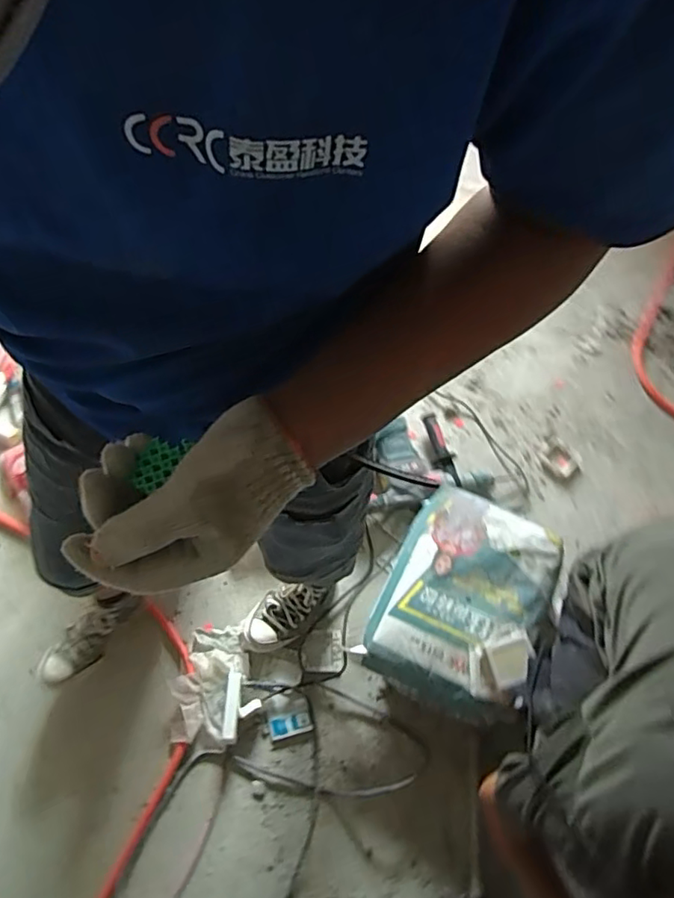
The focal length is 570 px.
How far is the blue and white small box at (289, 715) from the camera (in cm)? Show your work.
Opposite edges: (289, 692), (289, 740)
Real size ≈ 10.2 cm
Apparent size = 740 − 692 = 48 px
Depth = focal length × real size / apparent size = 570 × 10.2 / 48 = 121.1 cm
